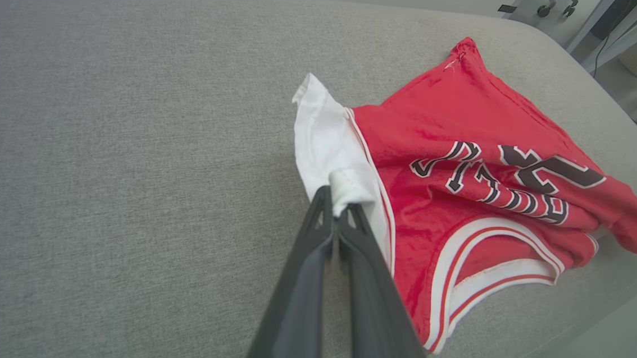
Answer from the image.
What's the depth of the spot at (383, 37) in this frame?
Roughly 35.5 centimeters.
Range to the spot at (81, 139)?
Roughly 20.1 centimeters.
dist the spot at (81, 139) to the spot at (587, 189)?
Roughly 42.3 centimeters.
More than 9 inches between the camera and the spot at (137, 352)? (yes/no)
No.
